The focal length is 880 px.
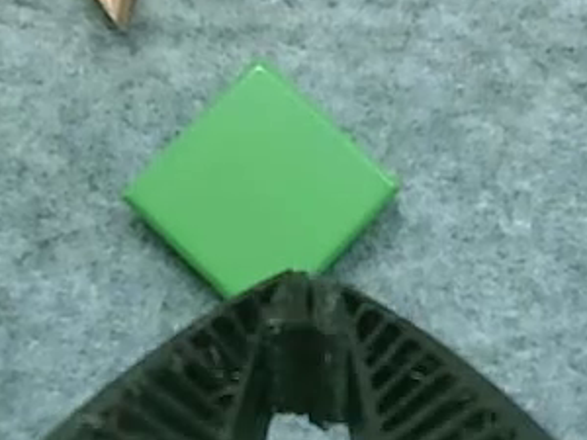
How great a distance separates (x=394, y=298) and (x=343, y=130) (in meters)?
0.033

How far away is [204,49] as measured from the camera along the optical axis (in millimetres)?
170

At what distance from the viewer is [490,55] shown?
0.168 metres

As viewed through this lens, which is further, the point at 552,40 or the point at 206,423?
the point at 552,40

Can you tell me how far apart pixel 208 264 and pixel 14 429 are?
4.6 cm

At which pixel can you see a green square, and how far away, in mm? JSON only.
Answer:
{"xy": [261, 178], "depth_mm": 158}

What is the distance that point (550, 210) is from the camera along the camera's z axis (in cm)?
16.6

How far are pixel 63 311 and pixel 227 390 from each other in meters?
0.074

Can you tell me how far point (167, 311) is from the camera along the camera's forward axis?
0.549 feet

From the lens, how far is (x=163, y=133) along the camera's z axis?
6.67 inches

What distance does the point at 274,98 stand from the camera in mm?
159

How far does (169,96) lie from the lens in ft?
0.557

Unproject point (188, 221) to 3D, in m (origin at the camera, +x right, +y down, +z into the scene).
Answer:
(-0.018, 0.000, 0.158)

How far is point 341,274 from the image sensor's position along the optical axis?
165 mm

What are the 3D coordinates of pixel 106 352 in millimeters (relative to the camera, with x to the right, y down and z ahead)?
(-34, 24, 168)

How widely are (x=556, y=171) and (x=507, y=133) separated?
0.012 metres

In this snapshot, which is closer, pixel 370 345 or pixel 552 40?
pixel 370 345
